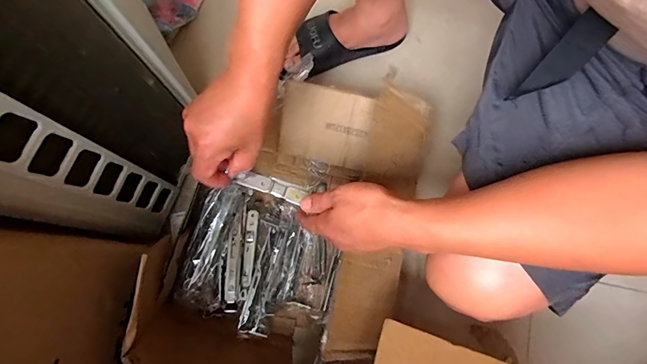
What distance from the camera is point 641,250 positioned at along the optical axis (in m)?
0.272

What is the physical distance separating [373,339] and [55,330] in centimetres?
38.6

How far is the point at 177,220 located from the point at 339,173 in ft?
1.083

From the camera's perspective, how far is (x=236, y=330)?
642 mm

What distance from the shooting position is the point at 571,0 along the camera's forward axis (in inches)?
14.03

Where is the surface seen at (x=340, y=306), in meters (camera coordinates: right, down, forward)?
(0.024, 0.169, 0.497)

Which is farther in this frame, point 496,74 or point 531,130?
point 496,74

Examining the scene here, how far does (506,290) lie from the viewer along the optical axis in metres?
0.381

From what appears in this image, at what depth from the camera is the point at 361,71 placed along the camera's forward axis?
2.575 ft

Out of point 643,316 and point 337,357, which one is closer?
point 337,357

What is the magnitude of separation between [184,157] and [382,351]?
0.484 m

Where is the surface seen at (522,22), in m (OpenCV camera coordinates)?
(0.229, -0.183, 0.421)

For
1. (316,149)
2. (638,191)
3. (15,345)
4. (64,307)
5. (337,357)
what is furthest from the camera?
(316,149)

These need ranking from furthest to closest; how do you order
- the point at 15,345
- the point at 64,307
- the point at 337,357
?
1. the point at 337,357
2. the point at 64,307
3. the point at 15,345

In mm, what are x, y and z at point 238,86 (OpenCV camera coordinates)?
(-90, -101, 390)

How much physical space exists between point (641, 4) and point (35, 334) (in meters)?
0.551

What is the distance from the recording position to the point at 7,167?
35.7 centimetres

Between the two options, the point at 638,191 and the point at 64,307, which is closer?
the point at 638,191

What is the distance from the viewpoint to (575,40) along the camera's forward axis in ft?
1.099

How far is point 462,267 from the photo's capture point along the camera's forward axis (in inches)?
15.39

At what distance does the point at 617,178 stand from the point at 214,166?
1.226ft

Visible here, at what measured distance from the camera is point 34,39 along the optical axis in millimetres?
353

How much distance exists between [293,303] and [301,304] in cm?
1.4
